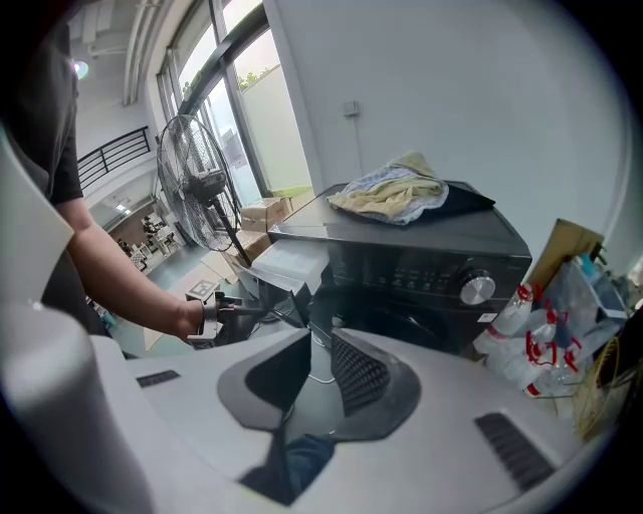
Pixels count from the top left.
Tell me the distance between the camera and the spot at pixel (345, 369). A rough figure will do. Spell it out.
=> Eight centimetres.
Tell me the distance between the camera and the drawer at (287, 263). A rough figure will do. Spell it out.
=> Thirty-three centimetres.
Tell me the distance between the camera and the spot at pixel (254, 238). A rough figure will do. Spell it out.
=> One hundred thirty-seven centimetres.
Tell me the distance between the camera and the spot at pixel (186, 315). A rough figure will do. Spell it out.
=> Twenty-four centimetres.
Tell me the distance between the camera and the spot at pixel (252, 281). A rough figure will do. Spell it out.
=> Thirty-two centimetres.
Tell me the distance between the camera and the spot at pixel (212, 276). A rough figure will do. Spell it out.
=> One hundred ninety-one centimetres.
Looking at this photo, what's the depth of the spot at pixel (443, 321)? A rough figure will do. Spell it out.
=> Twenty-six centimetres.
